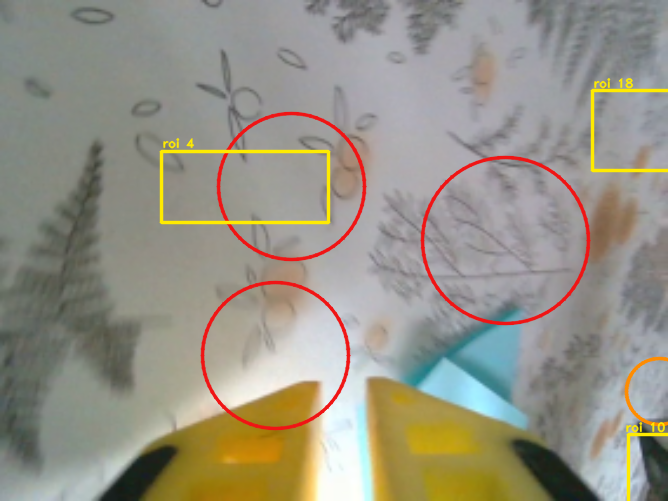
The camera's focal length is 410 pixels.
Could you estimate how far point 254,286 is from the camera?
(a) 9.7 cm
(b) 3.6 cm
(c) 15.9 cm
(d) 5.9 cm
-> (a)
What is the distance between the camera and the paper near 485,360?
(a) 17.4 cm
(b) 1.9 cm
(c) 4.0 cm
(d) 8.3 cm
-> (a)
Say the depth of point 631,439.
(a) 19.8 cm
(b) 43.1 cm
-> (b)
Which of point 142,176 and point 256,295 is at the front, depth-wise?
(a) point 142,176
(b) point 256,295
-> (a)
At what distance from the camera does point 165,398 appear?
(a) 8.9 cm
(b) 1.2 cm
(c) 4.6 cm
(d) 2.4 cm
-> (a)
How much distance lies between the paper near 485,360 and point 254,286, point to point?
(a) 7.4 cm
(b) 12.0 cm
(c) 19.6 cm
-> (b)
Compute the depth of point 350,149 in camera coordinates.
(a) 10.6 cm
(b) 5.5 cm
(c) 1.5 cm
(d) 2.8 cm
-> (a)
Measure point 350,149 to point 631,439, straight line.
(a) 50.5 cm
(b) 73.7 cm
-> (a)
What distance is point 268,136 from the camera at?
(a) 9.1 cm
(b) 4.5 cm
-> (a)
